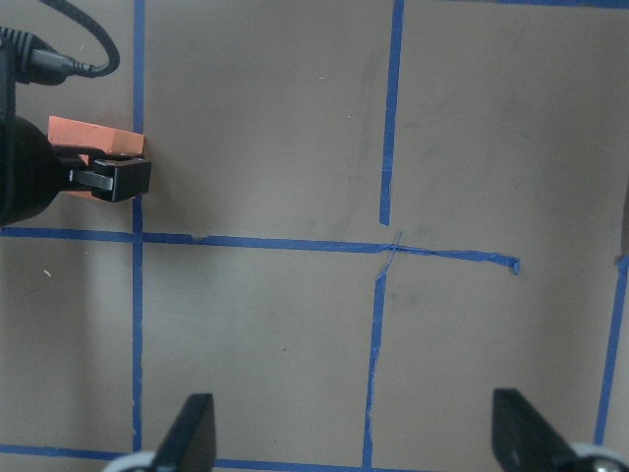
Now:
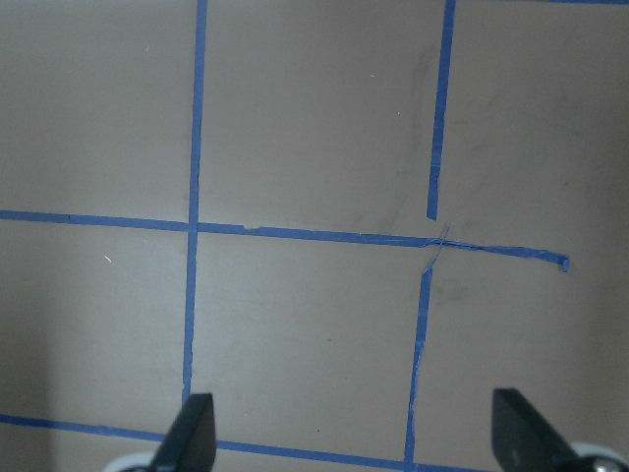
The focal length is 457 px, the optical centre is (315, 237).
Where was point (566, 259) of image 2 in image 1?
[517, 261]
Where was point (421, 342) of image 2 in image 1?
[376, 348]
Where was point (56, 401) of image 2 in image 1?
out of view
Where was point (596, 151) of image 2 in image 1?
[544, 154]
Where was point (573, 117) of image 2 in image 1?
[522, 120]
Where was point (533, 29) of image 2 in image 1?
[481, 31]
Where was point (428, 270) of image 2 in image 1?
[382, 277]
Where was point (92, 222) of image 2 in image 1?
[28, 235]
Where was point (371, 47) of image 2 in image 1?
[318, 48]
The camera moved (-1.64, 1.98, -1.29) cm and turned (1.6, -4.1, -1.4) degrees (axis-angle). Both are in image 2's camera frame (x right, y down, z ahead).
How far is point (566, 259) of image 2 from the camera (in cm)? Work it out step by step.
Same point in image 1: (517, 261)
Lens distortion: small
Corrected for the turn = (517, 261) rotated by (-1.6, 4.1, 1.4) degrees = (557, 280)
Shift in y = 280 - 259 = 21 px
Pixels from centre = 280 - 237 = 43 px
Depth = (focal length * move down - pixels from centre * move ahead) / shift = (457 * 1.98 - 43 * (-1.29)) / 21 = (904.86 - (-55.47)) / 21 = 960.33 / 21 = 45.7 cm
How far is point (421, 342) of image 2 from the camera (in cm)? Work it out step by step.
Same point in image 1: (376, 348)
Lens distortion: small
Corrected for the turn = (376, 348) rotated by (-1.6, 4.1, 1.4) degrees = (407, 365)
Shift in y = 365 - 342 = 23 px
Pixels from centre = 365 - 237 = 128 px
Depth = (focal length * move down - pixels from centre * move ahead) / shift = (457 * 1.98 - 128 * (-1.29)) / 23 = (904.86 - (-165.12)) / 23 = 1069.98 / 23 = 46.5 cm
